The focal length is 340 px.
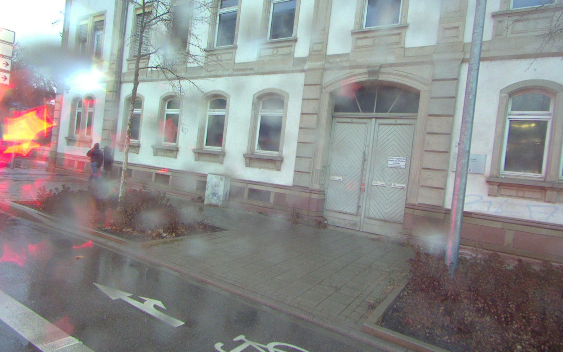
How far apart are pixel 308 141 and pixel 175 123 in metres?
6.06

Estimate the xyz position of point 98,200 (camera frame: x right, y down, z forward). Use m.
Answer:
(-3.84, 0.50, 7.01)

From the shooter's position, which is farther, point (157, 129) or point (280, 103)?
point (157, 129)

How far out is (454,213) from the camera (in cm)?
793

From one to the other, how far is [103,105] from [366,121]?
12345 millimetres

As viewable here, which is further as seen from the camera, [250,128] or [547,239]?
[250,128]

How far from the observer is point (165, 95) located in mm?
13553

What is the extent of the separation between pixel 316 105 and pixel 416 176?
3.43 metres

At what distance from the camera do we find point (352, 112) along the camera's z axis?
9904mm

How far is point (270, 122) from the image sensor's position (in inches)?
435

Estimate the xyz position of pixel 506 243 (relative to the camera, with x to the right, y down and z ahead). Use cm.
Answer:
(495, 142, 740)

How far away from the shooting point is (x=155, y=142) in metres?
13.8

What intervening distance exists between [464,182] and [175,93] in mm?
10577

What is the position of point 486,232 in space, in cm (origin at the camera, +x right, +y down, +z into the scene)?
(463, 124, 760)

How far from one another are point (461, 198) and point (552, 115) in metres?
2.48

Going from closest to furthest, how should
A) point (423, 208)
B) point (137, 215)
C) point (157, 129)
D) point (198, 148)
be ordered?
1. point (137, 215)
2. point (423, 208)
3. point (198, 148)
4. point (157, 129)

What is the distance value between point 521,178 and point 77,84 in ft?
61.5

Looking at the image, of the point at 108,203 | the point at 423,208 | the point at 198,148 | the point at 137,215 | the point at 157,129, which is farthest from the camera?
the point at 157,129

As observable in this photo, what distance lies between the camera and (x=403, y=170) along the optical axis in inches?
358

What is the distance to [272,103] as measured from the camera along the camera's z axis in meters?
11.1

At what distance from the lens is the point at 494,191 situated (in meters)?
7.59

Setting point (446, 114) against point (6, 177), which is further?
point (6, 177)

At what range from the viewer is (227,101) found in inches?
465
